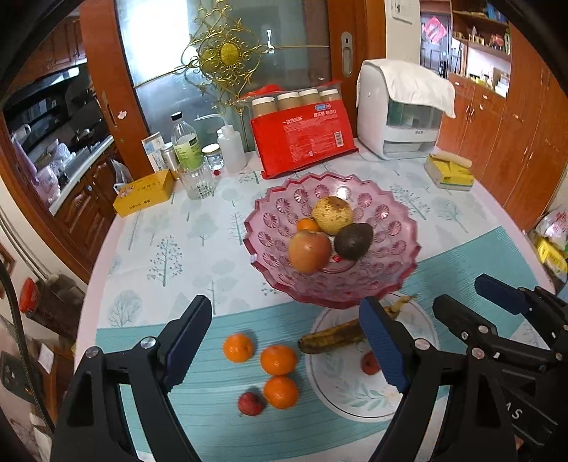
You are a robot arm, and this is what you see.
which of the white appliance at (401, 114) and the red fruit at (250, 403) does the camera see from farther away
The white appliance.

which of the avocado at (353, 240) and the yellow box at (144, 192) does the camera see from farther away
The yellow box.

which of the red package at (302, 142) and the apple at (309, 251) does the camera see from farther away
The red package.

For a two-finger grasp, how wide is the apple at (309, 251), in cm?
6 cm.

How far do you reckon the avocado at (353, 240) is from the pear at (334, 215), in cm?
5 cm.

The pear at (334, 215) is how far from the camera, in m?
0.35 m.

